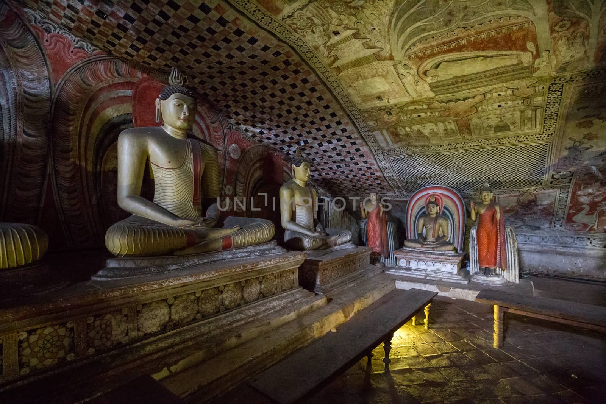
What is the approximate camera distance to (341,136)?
4766mm

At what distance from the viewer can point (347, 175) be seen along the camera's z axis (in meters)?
5.68

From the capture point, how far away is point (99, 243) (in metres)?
3.09

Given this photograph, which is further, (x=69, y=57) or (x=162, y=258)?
(x=69, y=57)

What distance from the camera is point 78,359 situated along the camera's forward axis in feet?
4.97

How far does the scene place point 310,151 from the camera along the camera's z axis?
17.2 ft

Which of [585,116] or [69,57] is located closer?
[69,57]

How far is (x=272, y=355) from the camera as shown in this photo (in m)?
2.00

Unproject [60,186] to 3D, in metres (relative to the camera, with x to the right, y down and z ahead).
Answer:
(-2.30, -0.15, 2.78)

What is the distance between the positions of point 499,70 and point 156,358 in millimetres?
4251

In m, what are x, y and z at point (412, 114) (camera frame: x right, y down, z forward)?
(1.55, -1.24, 4.18)

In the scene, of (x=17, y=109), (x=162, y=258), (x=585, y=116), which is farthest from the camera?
(x=585, y=116)

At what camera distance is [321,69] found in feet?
12.0

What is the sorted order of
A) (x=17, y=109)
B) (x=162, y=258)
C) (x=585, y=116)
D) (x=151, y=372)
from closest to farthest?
(x=151, y=372) → (x=162, y=258) → (x=17, y=109) → (x=585, y=116)

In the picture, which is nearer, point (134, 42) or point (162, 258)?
point (162, 258)

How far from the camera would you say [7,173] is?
247 centimetres

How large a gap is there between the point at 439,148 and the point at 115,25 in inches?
174

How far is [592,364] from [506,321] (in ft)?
3.19

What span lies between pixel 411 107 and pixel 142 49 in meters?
3.35

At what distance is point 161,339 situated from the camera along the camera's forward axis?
70.6 inches

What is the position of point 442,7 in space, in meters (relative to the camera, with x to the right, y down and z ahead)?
(1.35, -1.88, 2.83)

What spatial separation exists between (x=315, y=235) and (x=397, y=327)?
1611mm

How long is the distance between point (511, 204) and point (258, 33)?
5.04 metres
